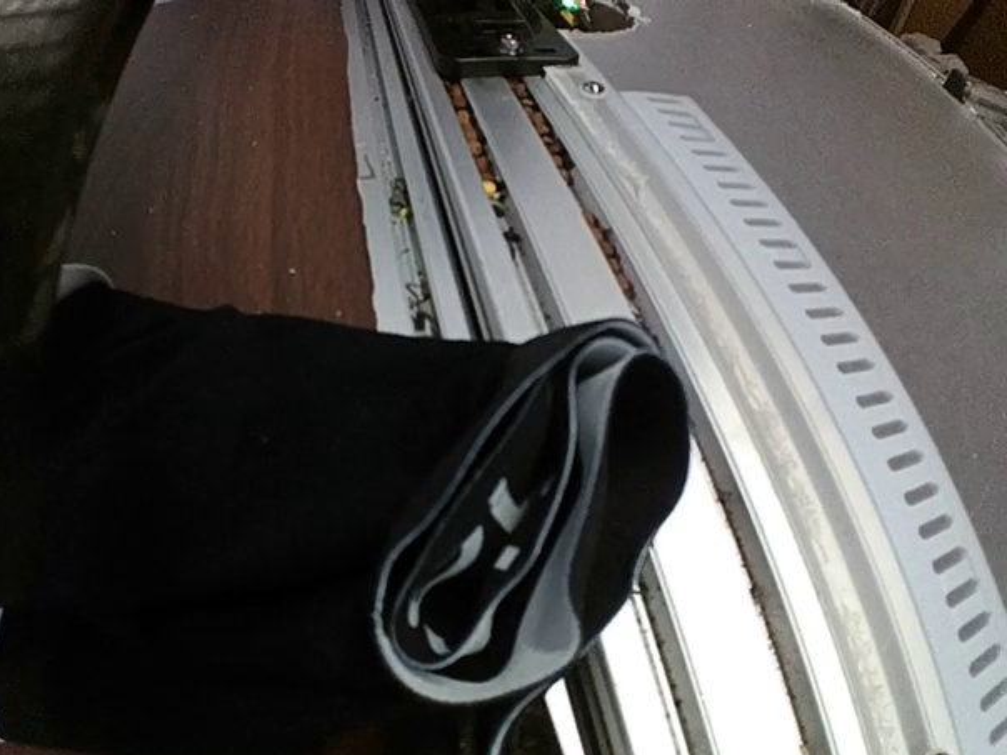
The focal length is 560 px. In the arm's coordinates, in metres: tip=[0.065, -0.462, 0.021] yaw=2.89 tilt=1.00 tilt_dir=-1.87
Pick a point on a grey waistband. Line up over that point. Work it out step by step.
Grey waistband: at (507, 550)
Going straight down, the gripper lands at: (491, 705)
Gap right in the picture ≈ 0.001 m
Gap up in the picture ≈ 0.025 m
Picture right, in the arm's axes = (cos(yaw), sin(yaw)) = (cos(2.89), sin(2.89)) = (-0.969, 0.249)
Picture up, in the arm's axes = (-sin(yaw), cos(yaw)) = (-0.249, -0.969)
Move = gap right × picture right + gap up × picture up = 0.001 × (-0.969, 0.249) + 0.025 × (-0.249, -0.969) = (-0.007, -0.024) m
New position = tip + move = (0.065, -0.462) + (-0.007, -0.024) = (0.058, -0.486) m
Distance to move = √((-0.007)² + (-0.024)²) = 0.025 m
Lined up before moving (within 0.02 m)? 0.025 ≥ 0.02, so no
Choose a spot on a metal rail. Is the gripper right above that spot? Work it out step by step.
Metal rail: at (741, 334)
Going straight down, the gripper lands at: (491, 705)
Gap right in the picture ≈ 0.076 m
Gap up in the picture ≈ 0.099 m
Picture right, in the arm's axes = (cos(yaw), sin(yaw)) = (cos(2.89), sin(2.89)) = (-0.969, 0.249)
Picture up, in the arm's axes = (-sin(yaw), cos(yaw)) = (-0.249, -0.969)
Move = gap right × picture right + gap up × picture up = 0.076 × (-0.969, 0.249) + 0.099 × (-0.249, -0.969) = (-0.098, -0.077) m
New position = tip + move = (0.065, -0.462) + (-0.098, -0.077) = (-0.033, -0.539) m
Distance to move = √((-0.098)² + (-0.077)²) = 0.125 m
Lined up (within 0.02 m)? 0.125 ≥ 0.02, so no
